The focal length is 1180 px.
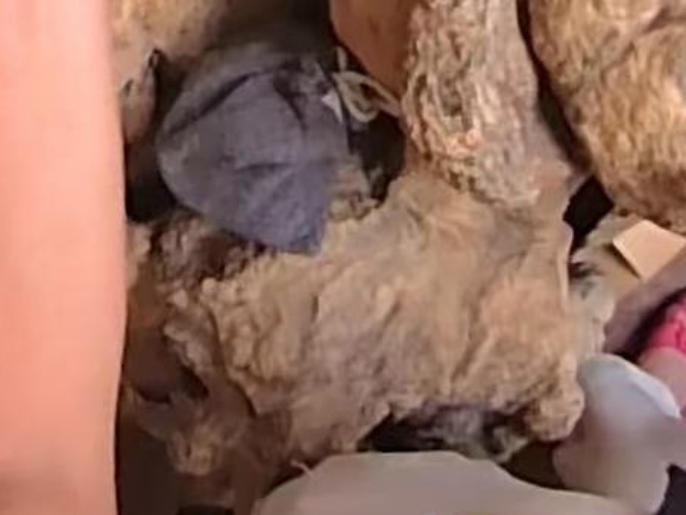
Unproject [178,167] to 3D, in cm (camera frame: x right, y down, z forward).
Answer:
(-9.3, -5.1, 65.7)

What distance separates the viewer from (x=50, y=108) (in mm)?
366

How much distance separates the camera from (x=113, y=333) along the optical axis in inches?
15.39

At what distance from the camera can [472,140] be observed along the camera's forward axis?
21.42 inches

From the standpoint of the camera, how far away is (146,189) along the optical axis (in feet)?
2.418

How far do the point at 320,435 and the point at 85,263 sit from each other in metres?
0.347

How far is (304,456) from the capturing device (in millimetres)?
703

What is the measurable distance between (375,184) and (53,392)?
334mm

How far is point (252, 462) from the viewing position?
0.734 m

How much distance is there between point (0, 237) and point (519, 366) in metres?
0.440

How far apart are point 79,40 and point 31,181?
0.048m

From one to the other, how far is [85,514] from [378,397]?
1.106 ft

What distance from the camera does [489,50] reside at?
532 millimetres

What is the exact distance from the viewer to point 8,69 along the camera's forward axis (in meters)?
0.362

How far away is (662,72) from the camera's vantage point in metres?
0.531

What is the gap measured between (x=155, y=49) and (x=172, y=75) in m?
0.024

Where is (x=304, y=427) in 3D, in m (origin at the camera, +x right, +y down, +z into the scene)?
(-0.024, 0.097, 0.692)

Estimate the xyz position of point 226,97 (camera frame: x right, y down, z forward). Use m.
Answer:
(-0.064, -0.087, 0.636)
